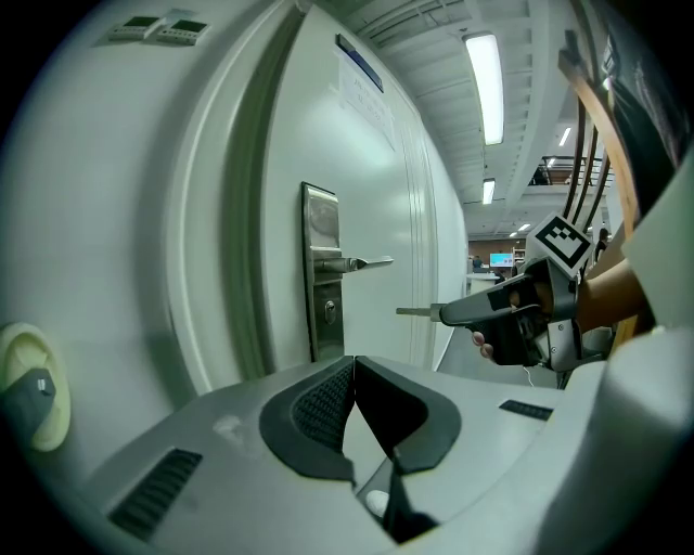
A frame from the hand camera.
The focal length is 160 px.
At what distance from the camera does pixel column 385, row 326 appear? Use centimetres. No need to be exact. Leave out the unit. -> 43
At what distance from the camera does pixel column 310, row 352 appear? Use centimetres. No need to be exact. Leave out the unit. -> 24
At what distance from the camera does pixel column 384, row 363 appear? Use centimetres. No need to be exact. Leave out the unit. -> 9
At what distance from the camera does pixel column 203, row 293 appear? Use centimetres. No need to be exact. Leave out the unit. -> 14
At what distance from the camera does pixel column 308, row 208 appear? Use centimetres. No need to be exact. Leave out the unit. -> 23
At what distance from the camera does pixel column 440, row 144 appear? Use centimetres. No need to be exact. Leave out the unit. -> 163
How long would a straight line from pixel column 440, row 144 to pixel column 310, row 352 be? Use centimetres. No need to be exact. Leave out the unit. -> 261
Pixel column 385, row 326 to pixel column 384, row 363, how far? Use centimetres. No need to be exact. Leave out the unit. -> 36
